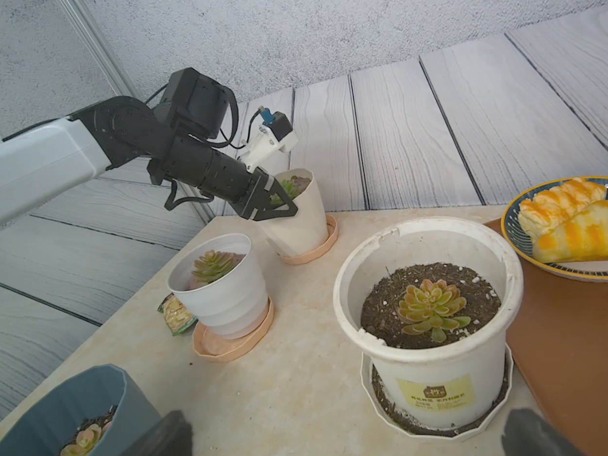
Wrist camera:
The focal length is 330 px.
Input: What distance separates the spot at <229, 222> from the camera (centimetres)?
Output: 88 centimetres
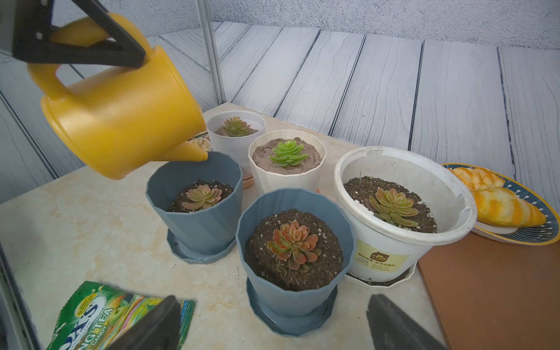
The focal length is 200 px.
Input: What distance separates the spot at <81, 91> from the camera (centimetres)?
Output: 18 centimetres
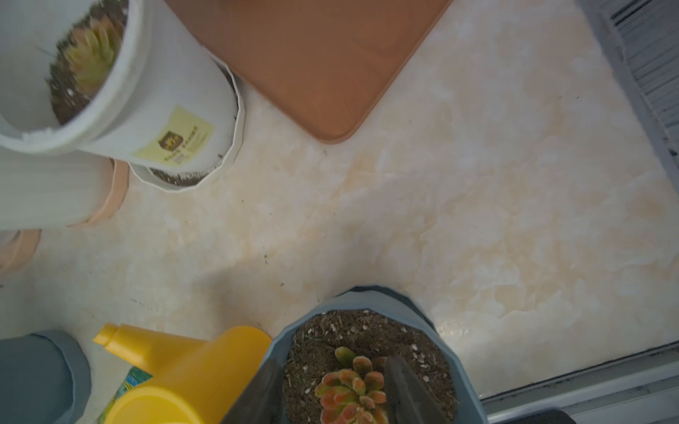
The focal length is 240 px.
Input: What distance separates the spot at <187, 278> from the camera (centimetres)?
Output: 30 centimetres
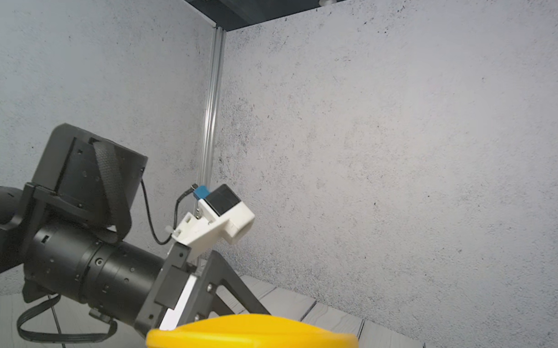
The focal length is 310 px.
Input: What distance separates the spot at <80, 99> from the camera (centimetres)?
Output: 67 centimetres
